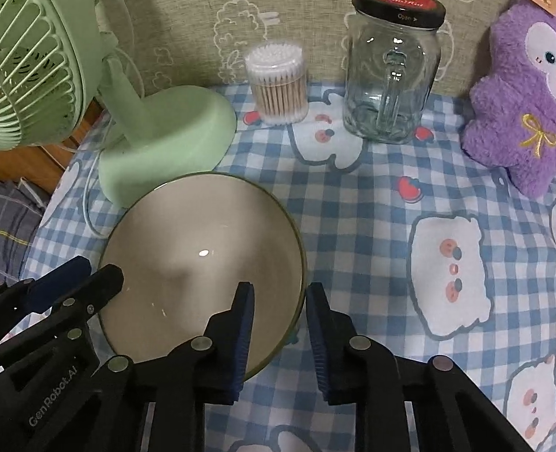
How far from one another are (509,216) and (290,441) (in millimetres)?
266

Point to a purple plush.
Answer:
[539,94]

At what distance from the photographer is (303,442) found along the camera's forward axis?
0.14 metres

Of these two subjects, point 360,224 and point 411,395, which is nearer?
point 411,395

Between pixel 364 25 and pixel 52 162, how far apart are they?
29.04 inches

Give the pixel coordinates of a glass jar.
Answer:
(392,68)

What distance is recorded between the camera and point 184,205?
168 millimetres

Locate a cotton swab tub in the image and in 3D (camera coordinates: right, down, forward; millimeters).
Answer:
(278, 83), at (0, -126, 220)

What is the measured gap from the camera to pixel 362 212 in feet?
0.70

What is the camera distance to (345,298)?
0.19 m

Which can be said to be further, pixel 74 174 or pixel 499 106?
pixel 74 174

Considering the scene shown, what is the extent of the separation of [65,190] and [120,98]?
164mm

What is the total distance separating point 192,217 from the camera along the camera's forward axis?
0.17 metres

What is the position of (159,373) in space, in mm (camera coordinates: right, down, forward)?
(-34, 42, 65)

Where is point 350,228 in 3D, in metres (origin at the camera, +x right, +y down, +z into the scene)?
(0.056, 0.002, 0.209)

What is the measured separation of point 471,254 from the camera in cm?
18.3

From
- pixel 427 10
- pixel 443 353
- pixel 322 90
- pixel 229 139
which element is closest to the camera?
pixel 427 10

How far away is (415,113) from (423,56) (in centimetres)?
6.1

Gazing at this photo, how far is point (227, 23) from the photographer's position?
0.23 meters

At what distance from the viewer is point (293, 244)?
0.14 metres
